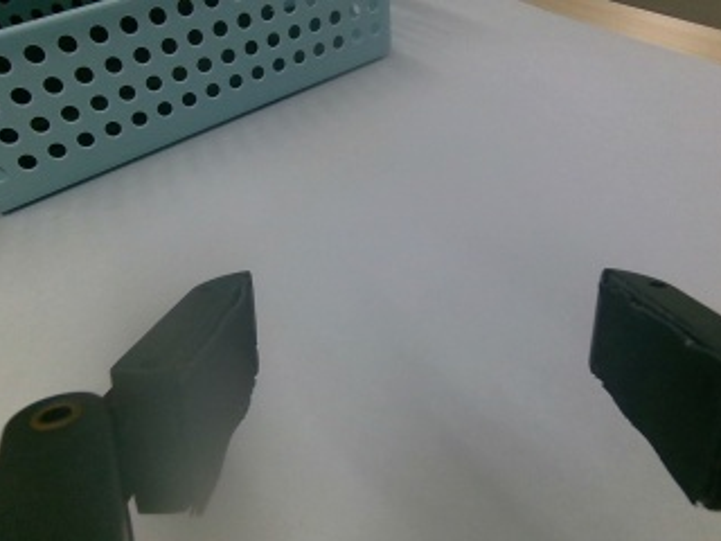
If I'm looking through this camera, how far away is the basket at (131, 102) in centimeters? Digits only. 26.9
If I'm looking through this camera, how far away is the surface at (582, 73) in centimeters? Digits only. 30.4
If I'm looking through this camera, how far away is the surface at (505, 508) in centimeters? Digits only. 14.2
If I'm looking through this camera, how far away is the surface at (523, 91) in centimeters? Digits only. 29.7
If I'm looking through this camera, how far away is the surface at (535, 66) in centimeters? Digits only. 31.7
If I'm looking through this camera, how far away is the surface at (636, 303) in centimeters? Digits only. 8.3
